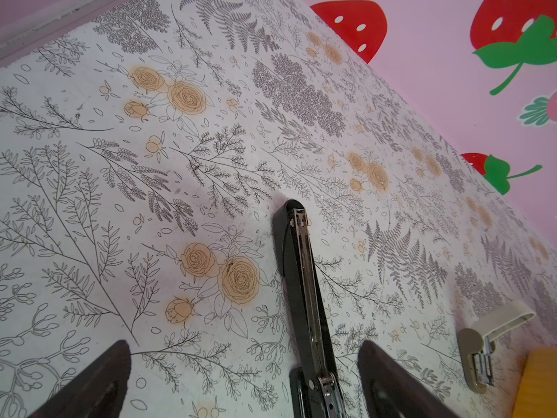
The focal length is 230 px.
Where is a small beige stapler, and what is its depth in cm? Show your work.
Position in the image: (477, 337)
Edge pixels: (464, 376), (509, 302)
Apparent size = √((509 − 464)² + (376 − 302)²) = 87 px
Actual size ≈ 9.8 cm
Distance from the camera = focal length × actual size / apparent size = 230 × 9.8 / 87 = 25.9 cm
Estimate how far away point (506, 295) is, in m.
0.389
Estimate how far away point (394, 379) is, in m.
0.071
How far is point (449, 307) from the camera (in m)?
0.317
